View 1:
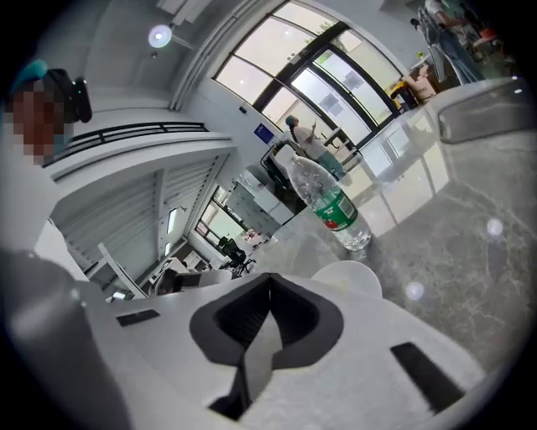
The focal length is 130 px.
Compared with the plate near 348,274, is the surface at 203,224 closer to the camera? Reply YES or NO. NO
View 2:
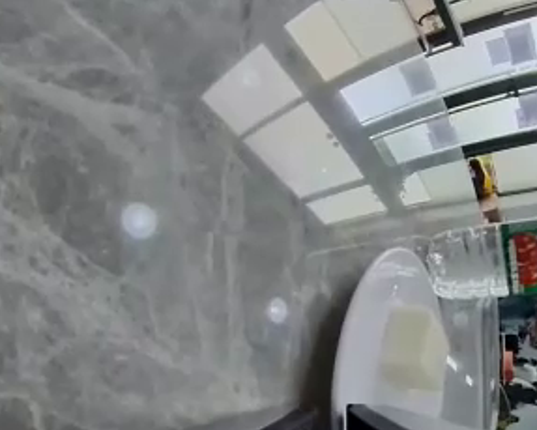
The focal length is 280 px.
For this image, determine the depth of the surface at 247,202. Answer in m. 0.11 m
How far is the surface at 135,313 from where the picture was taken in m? 0.07 m
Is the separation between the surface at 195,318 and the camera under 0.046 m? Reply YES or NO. NO
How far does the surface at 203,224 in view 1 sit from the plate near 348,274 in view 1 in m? 6.38 m
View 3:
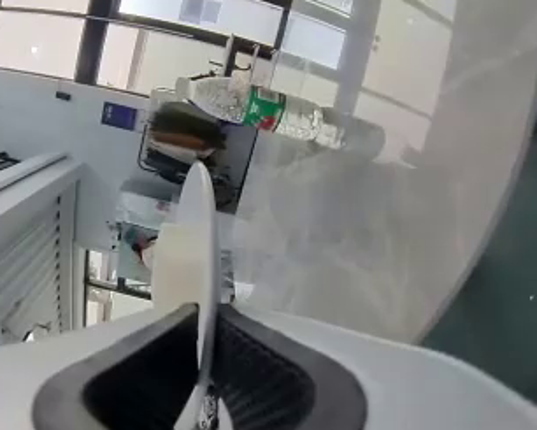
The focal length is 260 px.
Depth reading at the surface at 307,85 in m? 0.50 m
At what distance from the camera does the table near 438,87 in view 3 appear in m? 0.22 m
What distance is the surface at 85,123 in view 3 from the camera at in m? 2.90 m
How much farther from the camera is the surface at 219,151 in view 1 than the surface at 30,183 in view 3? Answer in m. 0.72 m
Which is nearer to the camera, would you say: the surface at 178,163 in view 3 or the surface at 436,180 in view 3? the surface at 436,180 in view 3
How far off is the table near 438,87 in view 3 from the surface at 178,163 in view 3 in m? 3.09 m
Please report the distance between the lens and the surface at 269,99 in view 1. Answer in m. 2.74 m
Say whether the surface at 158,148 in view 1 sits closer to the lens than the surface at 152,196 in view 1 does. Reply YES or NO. YES
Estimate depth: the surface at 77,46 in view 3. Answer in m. 2.66 m
